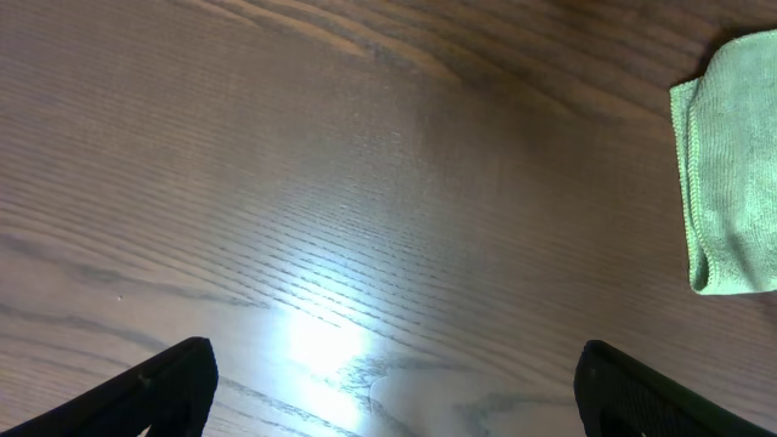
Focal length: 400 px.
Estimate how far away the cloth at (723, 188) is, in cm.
24.4
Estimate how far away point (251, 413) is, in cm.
28.9
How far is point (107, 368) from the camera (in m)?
0.290
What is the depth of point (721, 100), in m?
0.233
